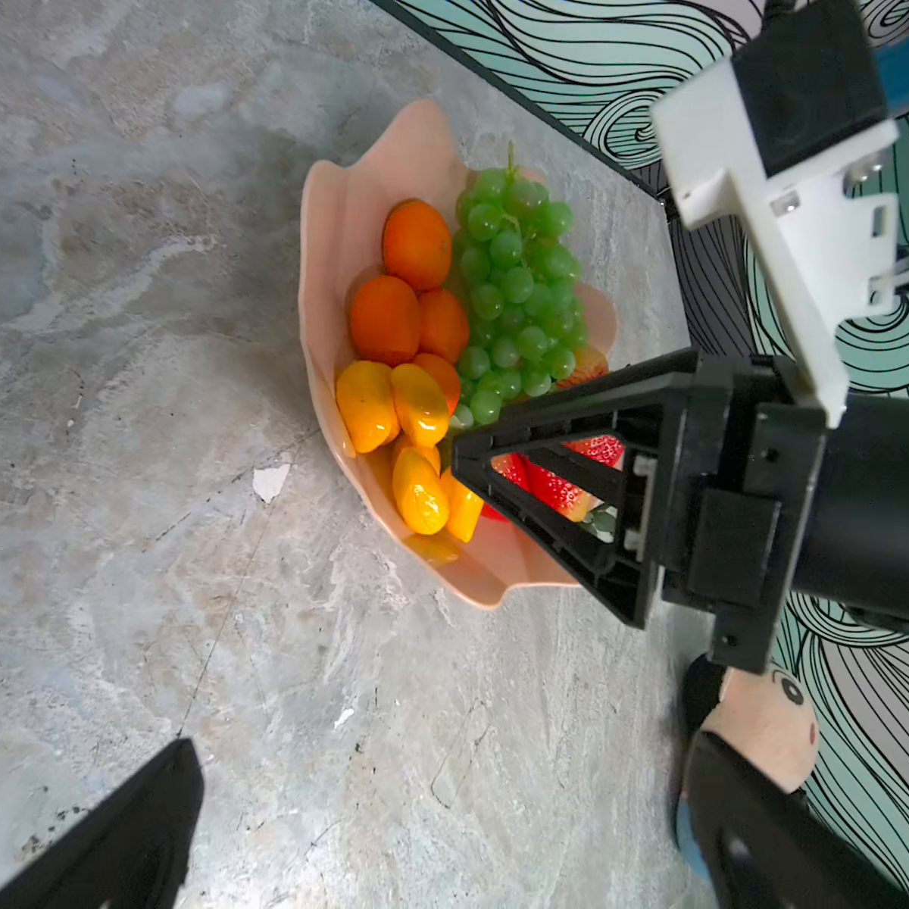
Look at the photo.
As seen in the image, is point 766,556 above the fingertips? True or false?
True.

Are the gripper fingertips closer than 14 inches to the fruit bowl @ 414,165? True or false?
True.

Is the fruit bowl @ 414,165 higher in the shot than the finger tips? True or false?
True.

